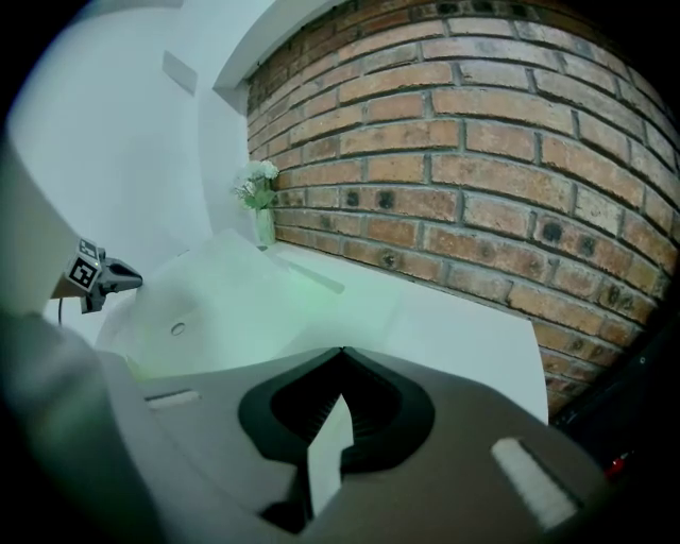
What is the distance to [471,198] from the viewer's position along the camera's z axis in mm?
197

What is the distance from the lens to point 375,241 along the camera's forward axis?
0.336m

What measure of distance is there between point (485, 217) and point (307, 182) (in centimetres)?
39.9

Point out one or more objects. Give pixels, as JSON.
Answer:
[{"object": "folder", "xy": [223, 302]}]

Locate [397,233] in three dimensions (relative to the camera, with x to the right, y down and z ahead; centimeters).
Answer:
(10.5, -7.1, 29.8)

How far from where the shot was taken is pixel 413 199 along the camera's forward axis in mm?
255

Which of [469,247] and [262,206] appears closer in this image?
[469,247]

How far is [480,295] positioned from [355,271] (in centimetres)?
25.6

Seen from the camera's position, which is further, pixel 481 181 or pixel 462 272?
pixel 462 272

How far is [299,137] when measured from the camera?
346 mm

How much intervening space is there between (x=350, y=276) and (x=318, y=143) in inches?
12.79

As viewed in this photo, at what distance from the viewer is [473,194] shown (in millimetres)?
193

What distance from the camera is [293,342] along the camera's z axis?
18.6cm

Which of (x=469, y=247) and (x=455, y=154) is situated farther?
(x=469, y=247)

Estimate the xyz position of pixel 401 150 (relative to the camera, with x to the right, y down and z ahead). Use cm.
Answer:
(10.0, -20.8, 23.2)

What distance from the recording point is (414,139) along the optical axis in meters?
0.210

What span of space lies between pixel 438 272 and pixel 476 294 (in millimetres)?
83

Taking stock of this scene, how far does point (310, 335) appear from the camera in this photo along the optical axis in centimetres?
20.0
